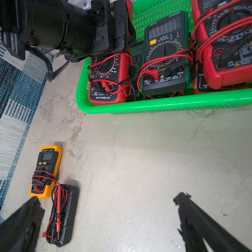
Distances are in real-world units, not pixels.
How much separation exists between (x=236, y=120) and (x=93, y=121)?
323 millimetres

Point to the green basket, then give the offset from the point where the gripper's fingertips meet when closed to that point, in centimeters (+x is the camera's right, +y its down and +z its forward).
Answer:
(193,104), offset (10.2, -7.7, 11.2)

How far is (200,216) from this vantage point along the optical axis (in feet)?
0.267

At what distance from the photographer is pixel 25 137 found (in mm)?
644

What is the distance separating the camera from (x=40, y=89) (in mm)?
715

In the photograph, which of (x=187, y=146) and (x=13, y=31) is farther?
(x=187, y=146)

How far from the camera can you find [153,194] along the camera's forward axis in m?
0.281

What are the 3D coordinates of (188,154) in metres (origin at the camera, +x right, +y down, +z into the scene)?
(0.113, 0.048, 0.277)

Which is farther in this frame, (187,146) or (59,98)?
(59,98)

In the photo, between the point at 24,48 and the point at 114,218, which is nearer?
the point at 24,48

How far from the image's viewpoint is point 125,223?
0.932 feet

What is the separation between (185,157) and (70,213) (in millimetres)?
283

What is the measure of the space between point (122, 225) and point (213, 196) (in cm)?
17.2

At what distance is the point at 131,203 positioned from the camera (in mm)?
293

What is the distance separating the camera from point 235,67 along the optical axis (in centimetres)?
19.4

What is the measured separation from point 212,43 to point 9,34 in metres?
0.254

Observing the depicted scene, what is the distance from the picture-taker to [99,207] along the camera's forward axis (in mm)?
321

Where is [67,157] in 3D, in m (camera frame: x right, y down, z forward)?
(-0.184, 0.093, 0.423)
